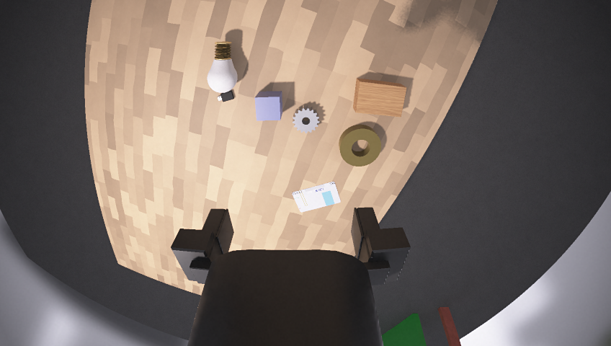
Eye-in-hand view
I want to know how far the block at (269,105) is from the camera.
A: 13.9 inches
B: 6.4 inches
A: 13.9 inches
Find the left/right offset of the bulb relative to the tips of the gripper.
A: right by 4.2 inches
B: left by 4.2 inches
B: left by 4.2 inches
Estimate how much forward motion is left before the fingertips draw even with the card.
A: 43.3 inches
B: 21.5 inches
C: 87.4 inches
D: 10.7 inches
D: 10.7 inches
Is the plug less than 18 inches from the gripper's fingertips?
A: No
B: Yes
B: Yes
Where is the block at (379,97) relative to my fingertips, in my own frame?
A: left by 4.9 inches, down by 1.0 inches and forward by 9.4 inches
B: left by 4.9 inches, up by 1.0 inches and forward by 9.4 inches
C: right by 4.9 inches, down by 1.0 inches and forward by 9.4 inches
D: right by 4.9 inches, up by 1.0 inches and forward by 9.4 inches
D: right by 4.9 inches, up by 1.0 inches and forward by 9.4 inches
how far the gear from gripper fingers
A: 6.3 inches
B: 10.0 inches
B: 10.0 inches
